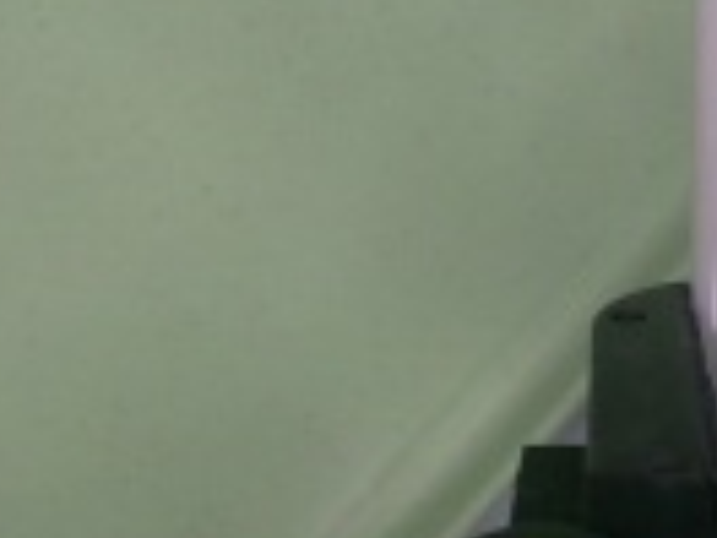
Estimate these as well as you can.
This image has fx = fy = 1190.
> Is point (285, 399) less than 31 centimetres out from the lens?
yes
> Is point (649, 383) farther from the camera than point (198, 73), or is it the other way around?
point (198, 73)
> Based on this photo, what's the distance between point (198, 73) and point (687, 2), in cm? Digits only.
7.6
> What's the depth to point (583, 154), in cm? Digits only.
18.0
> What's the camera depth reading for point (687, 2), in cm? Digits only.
18.0
